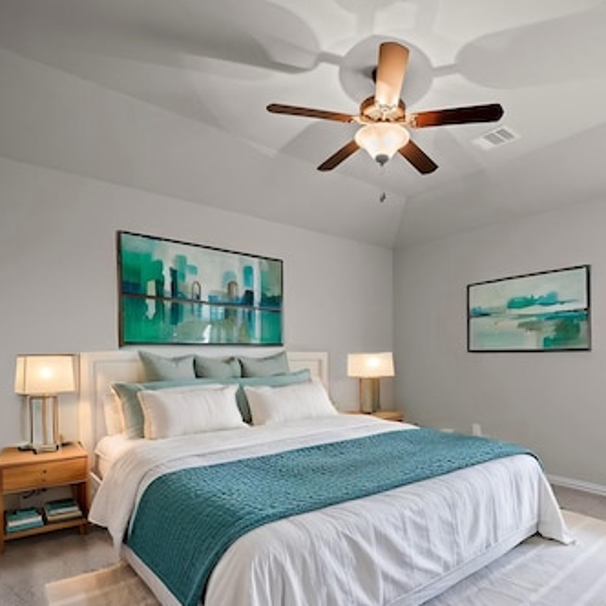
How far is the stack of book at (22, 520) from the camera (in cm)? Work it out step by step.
Edges: (5, 523), (42, 516)
Physical size ≈ 24.3 cm
Size in pixels = √((42 - 5)² + (523 - 516)²) = 38 px
Focal length ≈ 450 px
Depth = focal length · physical size / size in pixels = 450 · 24.3 / 38 = 287.8 cm
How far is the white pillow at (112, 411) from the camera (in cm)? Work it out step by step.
Edges: (110, 387), (113, 435)
Physical size ≈ 36.8 cm
Size in pixels = √((113 - 110)² + (435 - 387)²) = 48 px
Depth = focal length · physical size / size in pixels = 450 · 36.8 / 48 = 345.0 cm
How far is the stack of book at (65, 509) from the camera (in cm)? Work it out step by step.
Edges: (44, 516), (81, 509)
Physical size ≈ 25.1 cm
Size in pixels = √((81 - 44)² + (516 - 509)²) = 38 px
Depth = focal length · physical size / size in pixels = 450 · 25.1 / 38 = 297.2 cm
